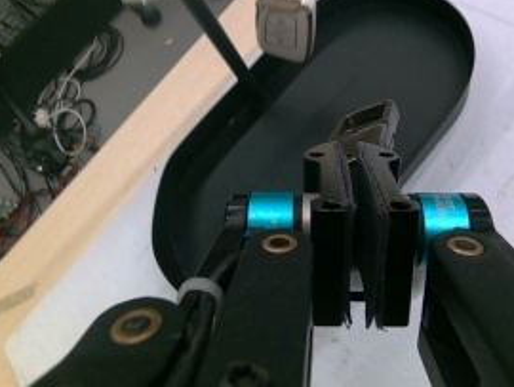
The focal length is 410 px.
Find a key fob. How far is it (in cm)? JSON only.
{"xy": [286, 2], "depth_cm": 24.8}
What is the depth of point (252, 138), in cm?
34.9
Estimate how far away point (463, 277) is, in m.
0.064
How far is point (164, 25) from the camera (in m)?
1.333
